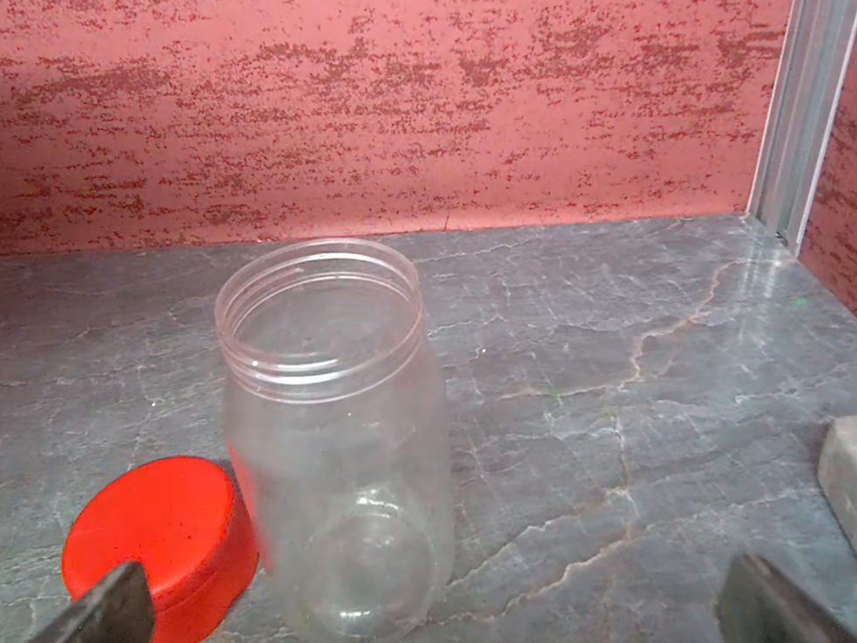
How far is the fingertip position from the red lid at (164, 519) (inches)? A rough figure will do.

7 inches

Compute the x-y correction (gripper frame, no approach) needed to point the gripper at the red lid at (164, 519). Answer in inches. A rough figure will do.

left by 4 inches, then down by 4 inches

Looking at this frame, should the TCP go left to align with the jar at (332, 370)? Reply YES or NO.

YES

